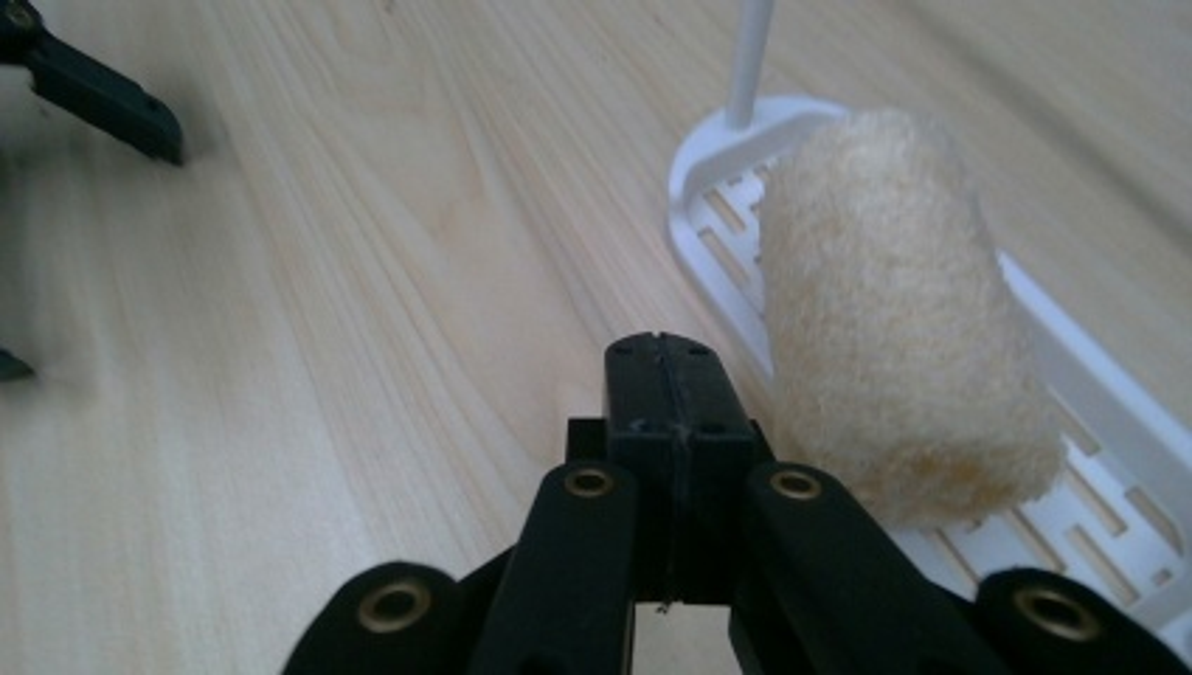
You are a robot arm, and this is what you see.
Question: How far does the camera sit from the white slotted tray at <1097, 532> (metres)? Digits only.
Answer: 0.137

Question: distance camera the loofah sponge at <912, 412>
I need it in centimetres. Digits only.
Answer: 10.7

